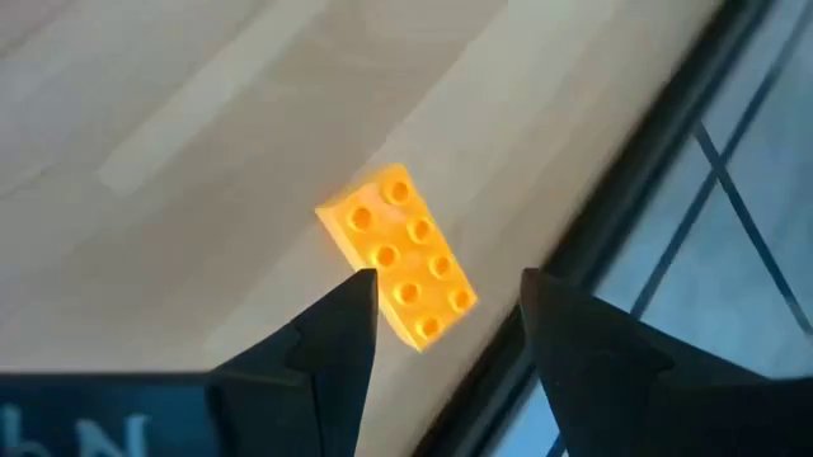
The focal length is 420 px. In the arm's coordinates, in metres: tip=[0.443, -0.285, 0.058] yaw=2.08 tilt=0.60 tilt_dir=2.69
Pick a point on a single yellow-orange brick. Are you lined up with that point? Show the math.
Single yellow-orange brick: pixel (396, 254)
Spot straight below the gripper: (352, 270)
Error right in the image ≈ 0.010 m
Error up in the image ≈ 0.008 m
Image right, in the arm's axes = (cos(yaw), sin(yaw)) = (cos(2.08), sin(2.08)) = (-0.487, 0.873)
Image up, in the arm's axes = (-sin(yaw), cos(yaw)) = (-0.873, -0.487)
Move = error right × image right + error up × image up = 0.010 × (-0.487, 0.873) + 0.008 × (-0.873, -0.487) = (-0.012, 0.005) m
Goal = tip + move = (0.443, -0.285) + (-0.012, 0.005) = (0.431, -0.280) m
Length of the move = √((-0.012)² + 0.005²) = 0.013 m
Lined up (within 0.02 m)? 0.013 < 0.02, so yes
